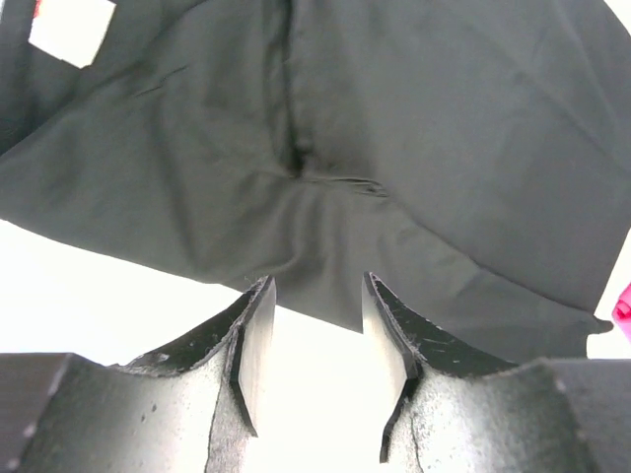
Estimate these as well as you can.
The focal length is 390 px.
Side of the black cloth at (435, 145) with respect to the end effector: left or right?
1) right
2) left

1)

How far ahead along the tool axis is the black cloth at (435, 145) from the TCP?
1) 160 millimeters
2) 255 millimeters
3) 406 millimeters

1)

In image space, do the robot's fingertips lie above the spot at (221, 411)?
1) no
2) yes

2)

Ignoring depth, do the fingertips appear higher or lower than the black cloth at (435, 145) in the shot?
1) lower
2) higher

1)

